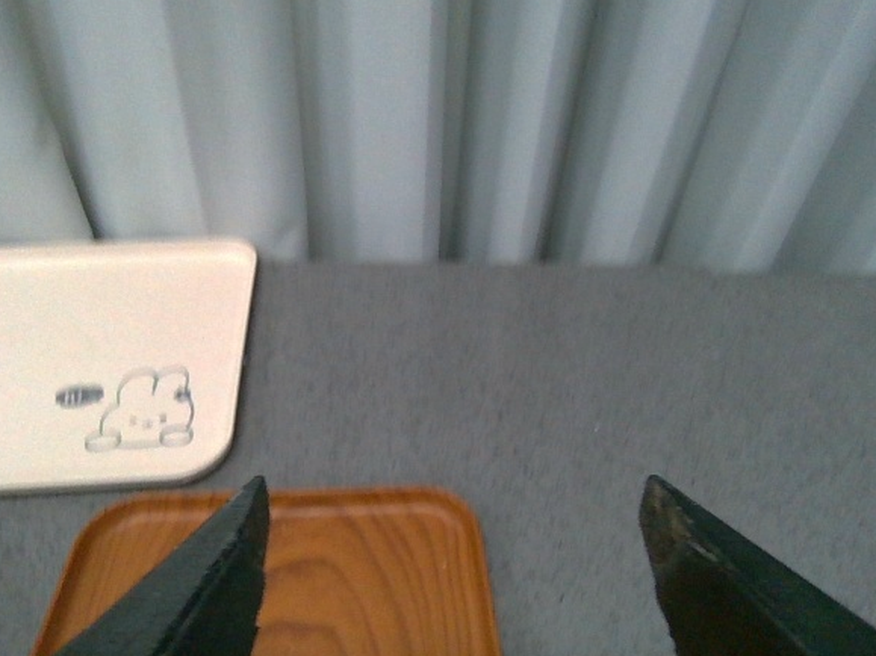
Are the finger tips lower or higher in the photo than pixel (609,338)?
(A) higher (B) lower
(B)
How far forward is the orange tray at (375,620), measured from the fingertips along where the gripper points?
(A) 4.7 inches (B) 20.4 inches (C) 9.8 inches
(A)
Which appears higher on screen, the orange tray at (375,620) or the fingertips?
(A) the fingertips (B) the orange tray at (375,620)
(A)
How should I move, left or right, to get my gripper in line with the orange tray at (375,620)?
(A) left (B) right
(A)
